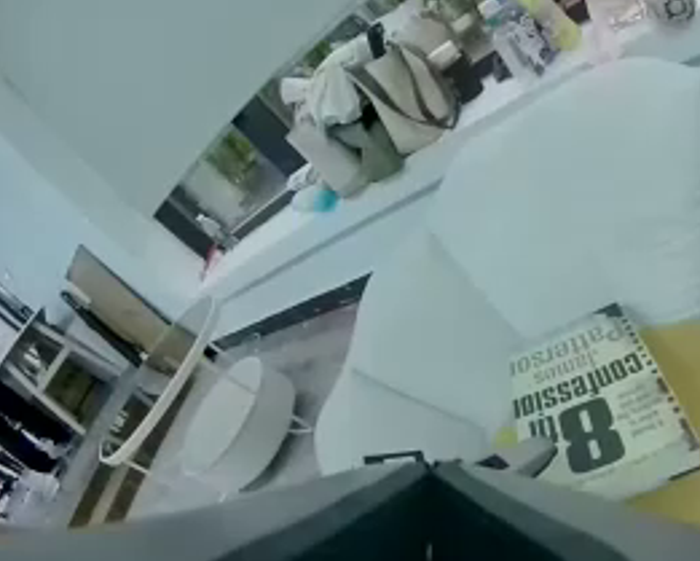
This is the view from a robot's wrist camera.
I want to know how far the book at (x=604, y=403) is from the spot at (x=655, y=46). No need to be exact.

roughly 68 cm

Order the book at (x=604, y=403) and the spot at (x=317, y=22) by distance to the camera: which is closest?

the book at (x=604, y=403)

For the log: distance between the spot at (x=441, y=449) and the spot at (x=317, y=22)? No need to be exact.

roughly 114 cm

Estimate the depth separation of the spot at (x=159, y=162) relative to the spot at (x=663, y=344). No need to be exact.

roughly 120 cm

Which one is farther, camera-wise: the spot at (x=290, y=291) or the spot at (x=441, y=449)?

the spot at (x=290, y=291)

